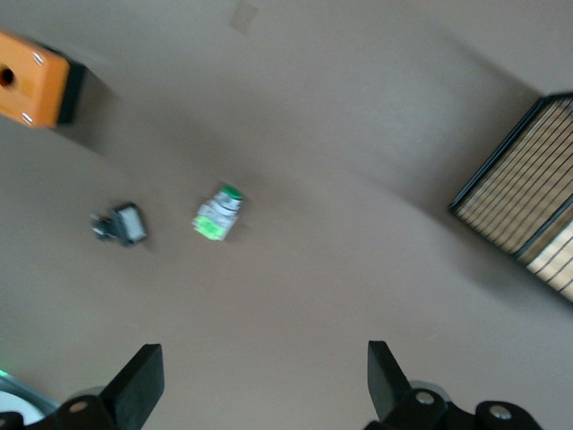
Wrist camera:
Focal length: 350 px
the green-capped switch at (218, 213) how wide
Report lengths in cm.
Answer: approximately 4.3 centimetres
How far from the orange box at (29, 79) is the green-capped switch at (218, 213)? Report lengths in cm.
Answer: approximately 23.6 centimetres
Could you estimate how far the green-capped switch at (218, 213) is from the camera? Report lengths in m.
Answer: approximately 0.416 metres
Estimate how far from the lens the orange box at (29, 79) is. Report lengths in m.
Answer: approximately 0.354 metres
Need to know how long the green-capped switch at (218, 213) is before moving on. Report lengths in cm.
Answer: approximately 7.0 centimetres
